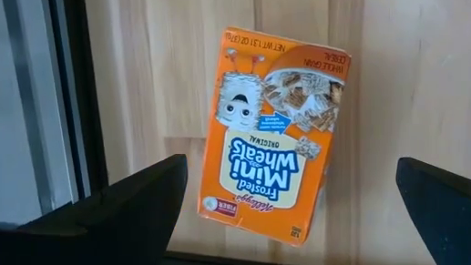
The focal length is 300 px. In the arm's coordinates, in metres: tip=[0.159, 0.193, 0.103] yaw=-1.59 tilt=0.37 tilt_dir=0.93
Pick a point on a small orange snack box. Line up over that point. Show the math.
Small orange snack box: at (281, 76)
Where the gripper would land: (317, 135)
Offset right in the image ≈ -0.021 m
Offset up in the image ≈ 0.034 m
Image right, in the arm's axes = (cos(yaw), sin(yaw)) = (cos(-1.59), sin(-1.59)) = (-0.019, -1.000)
Image up, in the arm's axes = (-sin(yaw), cos(yaw)) = (1.000, -0.019)
Move = offset right * image right + offset up * image up = -0.021 * (-0.019, -1.000) + 0.034 * (1.000, -0.019) = (0.034, 0.020) m
Target = tip + move = (0.159, 0.193) + (0.034, 0.020) = (0.193, 0.213) m
Distance to move = sqrt(0.034^2 + 0.020^2) = 0.039 m
Lined up before moving (within 0.02 m)? 0.039 >= 0.02, so no
